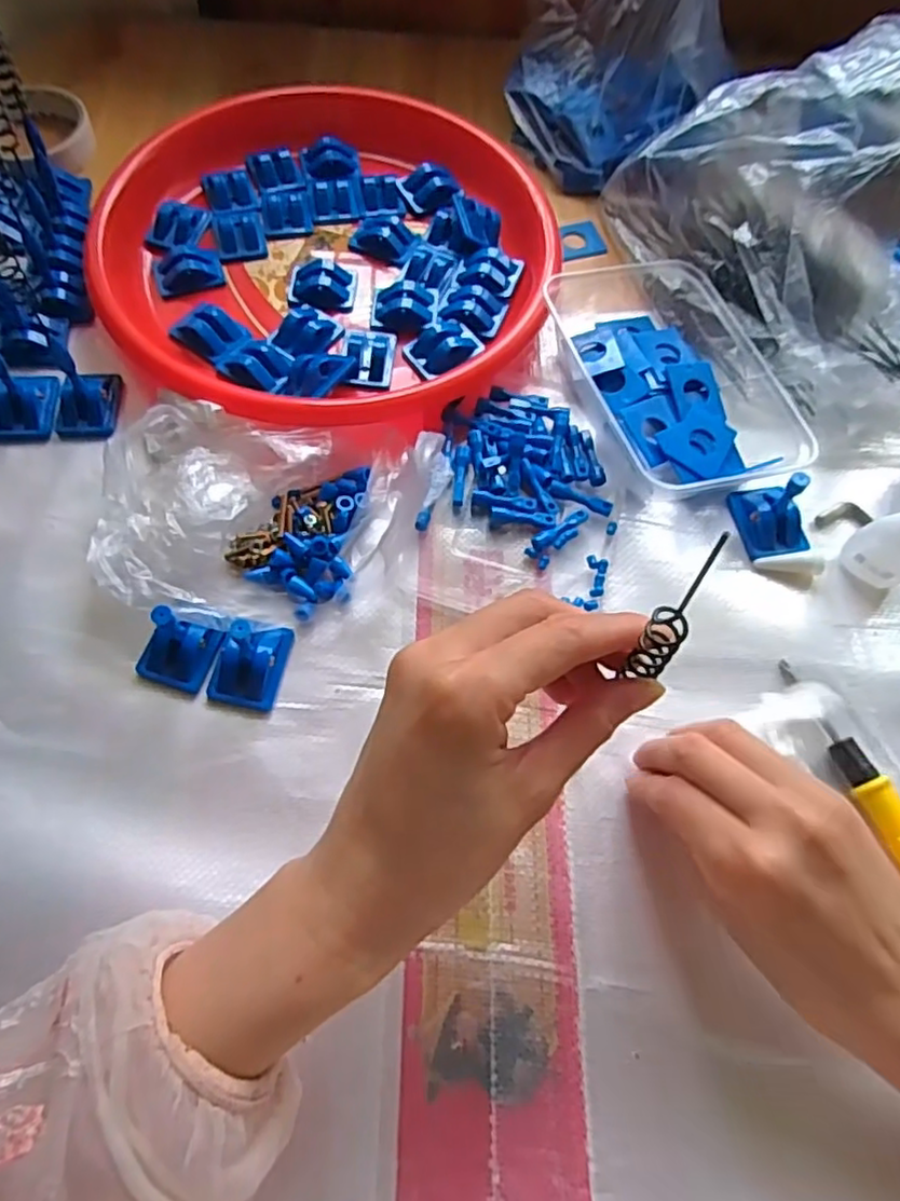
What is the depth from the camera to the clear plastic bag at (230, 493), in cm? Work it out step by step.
Edges: (88, 550), (404, 550)
Actual size across the line of sight ≈ 17.2 cm
Size in the image = 404 − 88 = 316 px
Focal length ≈ 690 px
Depth = focal length × actual size ÷ size in the image = 690 × 17.2 ÷ 316 = 37.6 cm
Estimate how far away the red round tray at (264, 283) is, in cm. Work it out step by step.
Edges: (83, 265), (562, 265)
Actual size across the line of sight ≈ 31.8 cm
Size in the image = 562 − 83 = 479 px
Depth = focal length × actual size ÷ size in the image = 690 × 31.8 ÷ 479 = 45.8 cm
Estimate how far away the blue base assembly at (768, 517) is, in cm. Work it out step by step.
Edges: (794, 474), (794, 555)
Actual size across the line of sight ≈ 4.5 cm
Size in the image = 555 − 474 = 81 px
Depth = focal length × actual size ÷ size in the image = 690 × 4.5 ÷ 81 = 38.3 cm
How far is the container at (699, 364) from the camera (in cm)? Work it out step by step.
Edges: (592, 269), (744, 488)
Actual size across the line of sight ≈ 16.6 cm
Size in the image = √((744 − 592)² + (488 − 269)²) = 267 px
Depth = focal length × actual size ÷ size in the image = 690 × 16.6 ÷ 267 = 42.9 cm
